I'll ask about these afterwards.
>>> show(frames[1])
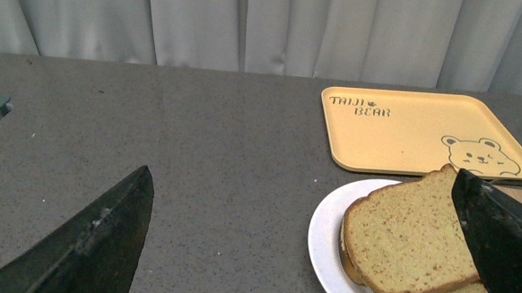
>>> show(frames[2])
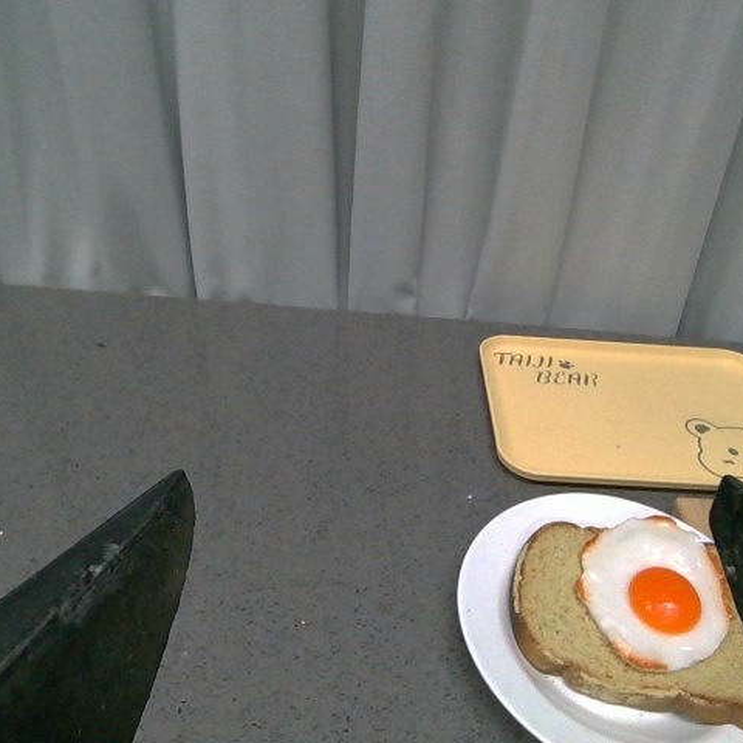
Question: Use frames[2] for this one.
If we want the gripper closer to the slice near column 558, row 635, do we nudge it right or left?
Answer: right

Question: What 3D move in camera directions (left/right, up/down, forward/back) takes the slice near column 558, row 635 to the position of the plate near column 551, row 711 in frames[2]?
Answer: left 0.2 inches / down 1.4 inches / back 0.5 inches

